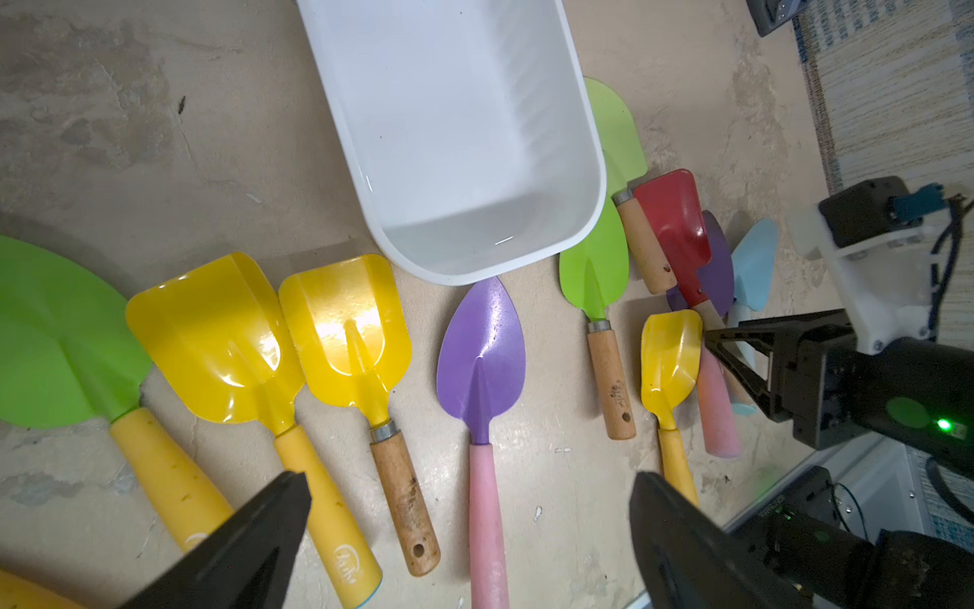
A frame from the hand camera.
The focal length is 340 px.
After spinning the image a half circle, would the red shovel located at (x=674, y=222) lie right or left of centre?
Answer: left
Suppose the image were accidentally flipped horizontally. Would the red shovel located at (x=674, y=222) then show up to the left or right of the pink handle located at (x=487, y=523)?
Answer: left
